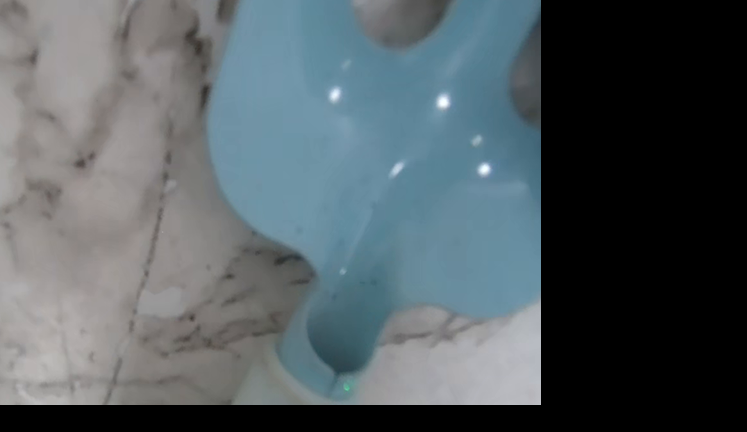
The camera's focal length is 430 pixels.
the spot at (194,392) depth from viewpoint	84 mm
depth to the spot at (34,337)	74 mm
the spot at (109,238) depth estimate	71 mm
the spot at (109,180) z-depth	68 mm
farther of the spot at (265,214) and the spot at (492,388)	the spot at (492,388)
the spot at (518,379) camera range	97 mm
